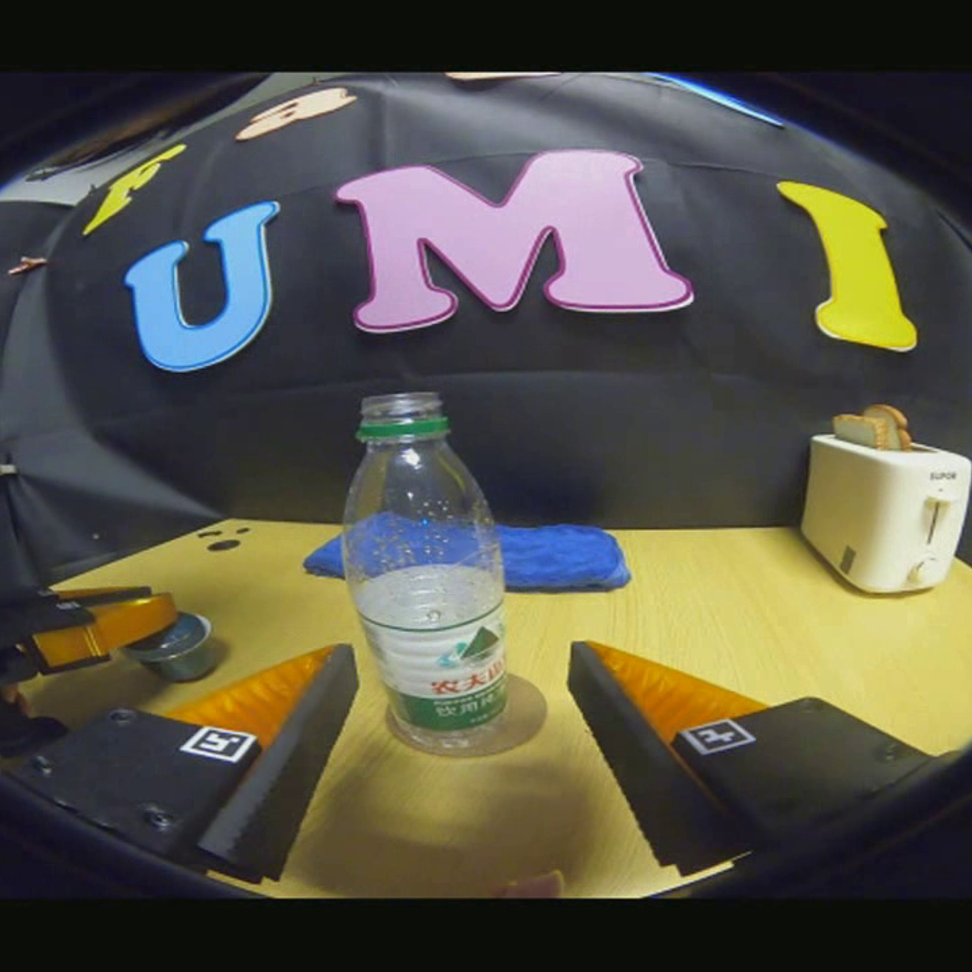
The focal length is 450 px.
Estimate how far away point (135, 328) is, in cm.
59.0
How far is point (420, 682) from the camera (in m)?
0.216
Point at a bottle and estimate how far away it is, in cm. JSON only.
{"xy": [420, 544], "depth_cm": 19.1}
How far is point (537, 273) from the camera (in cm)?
47.6
